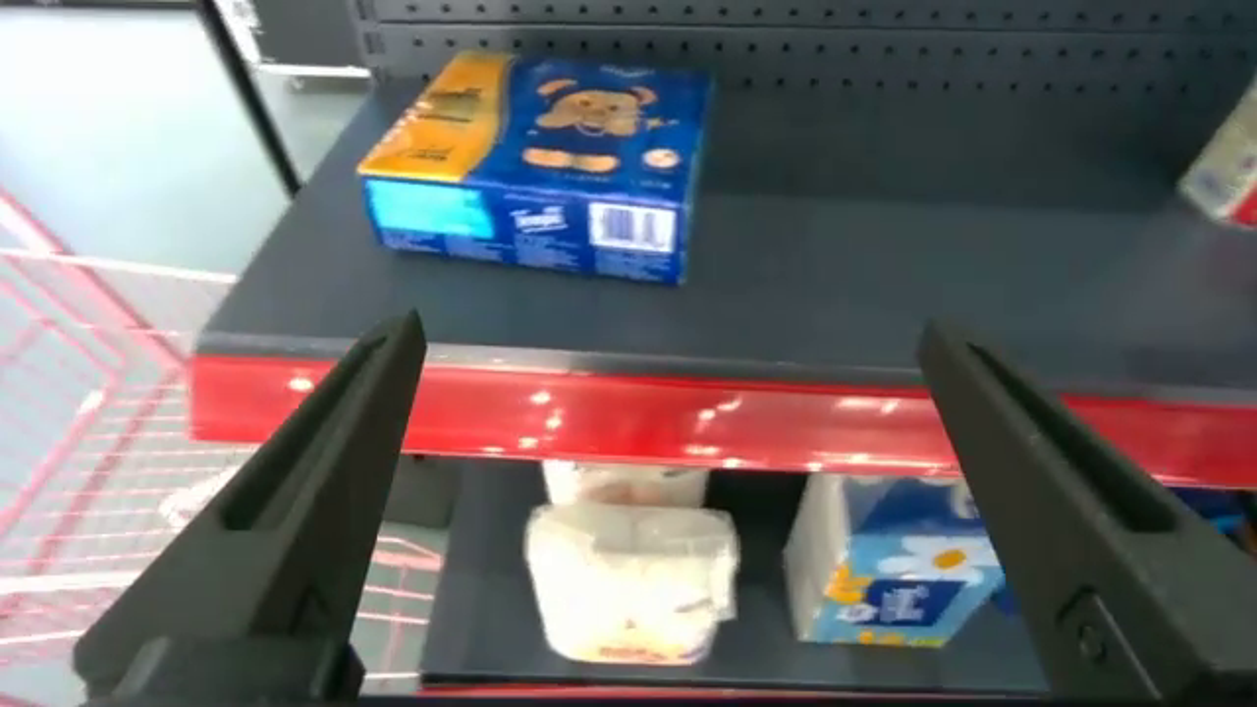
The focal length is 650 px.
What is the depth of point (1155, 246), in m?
0.362
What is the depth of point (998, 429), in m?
0.102
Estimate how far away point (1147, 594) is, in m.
0.073
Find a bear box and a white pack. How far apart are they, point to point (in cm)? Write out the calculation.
Bear box: pixel (535, 171), depth ≈ 30.6 cm
White pack: pixel (629, 578), depth ≈ 50.9 cm
Difference in the image plane ≈ 26.3 cm
Depth difference = 50.9 - 30.6 = 20.3 cm
Total distance = sqrt(difference in the image plane^2 + depth difference^2) = sqrt(26.3^2 + 20.3^2) = 33.2 cm
